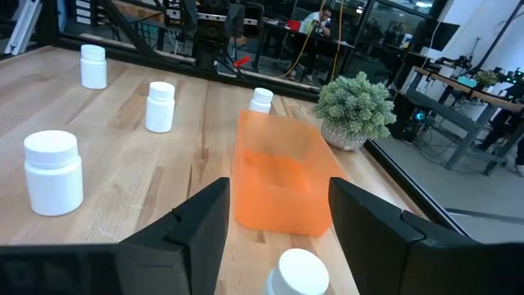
Operator: For the white cap at pixel 50,144 to come late in a sideways sweep across the picture, which side should the sweep start on, left or right?
Robot: right
Operator: Of the two upright gridlines in a rule-of-thirds overlay, which one, left or right, is closer to the bottle at pixel 53,161?
Robot: left
Operator: To slide the white cap at pixel 50,144 away from the centre of the photo, which side of it should I push, left or right?
Robot: right
